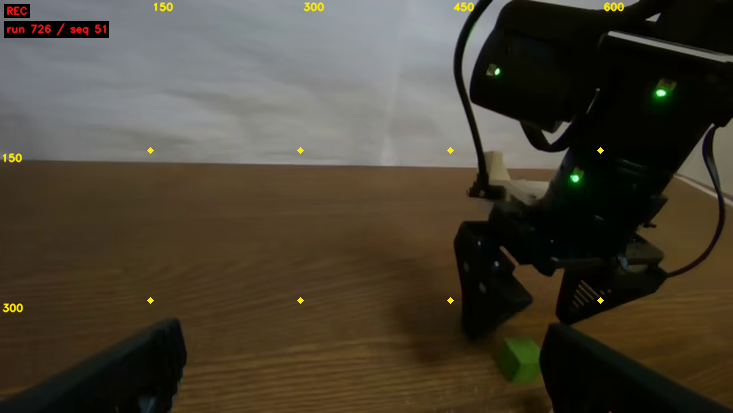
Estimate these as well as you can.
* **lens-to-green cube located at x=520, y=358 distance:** 0.310 m
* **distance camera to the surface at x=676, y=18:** 0.182 m
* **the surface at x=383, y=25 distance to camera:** 0.571 m
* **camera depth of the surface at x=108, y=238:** 0.405 m
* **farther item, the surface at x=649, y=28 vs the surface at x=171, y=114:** the surface at x=171, y=114
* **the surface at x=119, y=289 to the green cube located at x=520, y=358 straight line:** 0.363 m
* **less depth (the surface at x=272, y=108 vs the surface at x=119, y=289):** the surface at x=119, y=289
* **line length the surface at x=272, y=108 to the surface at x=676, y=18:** 0.507 m
